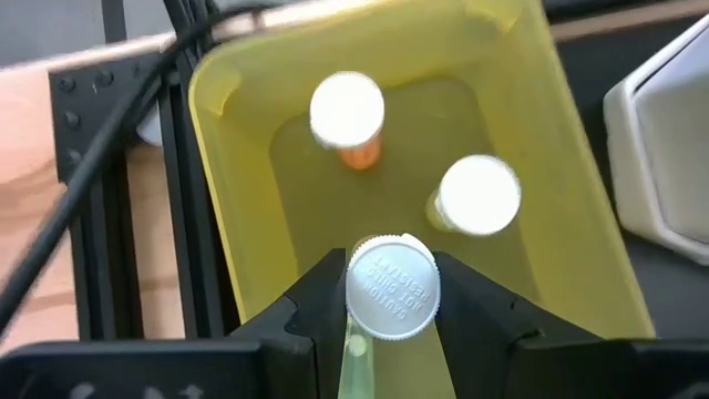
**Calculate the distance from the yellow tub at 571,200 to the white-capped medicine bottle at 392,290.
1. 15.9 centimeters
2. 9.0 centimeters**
2. 9.0 centimeters

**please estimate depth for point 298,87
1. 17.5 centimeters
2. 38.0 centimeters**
1. 17.5 centimeters

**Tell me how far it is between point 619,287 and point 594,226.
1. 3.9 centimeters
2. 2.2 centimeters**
2. 2.2 centimeters

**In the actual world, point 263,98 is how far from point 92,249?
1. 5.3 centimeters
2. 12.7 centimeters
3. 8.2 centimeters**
2. 12.7 centimeters

